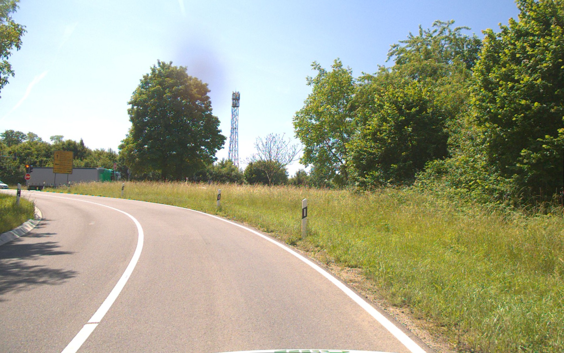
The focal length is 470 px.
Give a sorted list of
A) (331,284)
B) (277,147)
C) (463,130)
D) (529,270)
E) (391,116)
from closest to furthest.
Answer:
(331,284) < (529,270) < (463,130) < (391,116) < (277,147)

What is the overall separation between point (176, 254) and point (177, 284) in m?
2.76

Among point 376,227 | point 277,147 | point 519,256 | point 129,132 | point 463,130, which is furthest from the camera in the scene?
point 129,132

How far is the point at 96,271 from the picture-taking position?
7.64 m

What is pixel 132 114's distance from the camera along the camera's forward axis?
56.7 meters

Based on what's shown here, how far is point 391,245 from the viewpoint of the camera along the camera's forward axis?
1059 cm

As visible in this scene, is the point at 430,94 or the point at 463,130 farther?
the point at 430,94

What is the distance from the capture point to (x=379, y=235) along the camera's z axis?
1162 centimetres

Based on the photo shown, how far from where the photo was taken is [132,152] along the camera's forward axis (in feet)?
174

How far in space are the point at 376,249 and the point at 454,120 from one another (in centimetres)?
1197

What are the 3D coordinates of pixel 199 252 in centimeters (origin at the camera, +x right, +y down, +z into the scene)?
(-176, 150, 952)

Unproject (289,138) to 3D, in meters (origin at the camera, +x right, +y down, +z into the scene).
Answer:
(0.23, -2.60, 36.93)

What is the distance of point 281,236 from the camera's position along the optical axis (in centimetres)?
1270

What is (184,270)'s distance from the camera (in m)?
7.69

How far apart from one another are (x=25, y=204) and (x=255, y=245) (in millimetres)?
12787

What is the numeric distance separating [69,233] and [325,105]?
1794cm

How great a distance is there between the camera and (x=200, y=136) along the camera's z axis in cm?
5747

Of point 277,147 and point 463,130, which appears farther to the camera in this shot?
point 277,147

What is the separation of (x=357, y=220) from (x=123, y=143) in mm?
46566

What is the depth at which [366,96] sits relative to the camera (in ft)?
89.4

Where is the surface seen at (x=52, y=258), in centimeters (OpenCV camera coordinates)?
(-438, 151, 887)

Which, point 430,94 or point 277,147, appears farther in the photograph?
point 277,147

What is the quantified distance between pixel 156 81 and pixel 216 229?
4635 centimetres
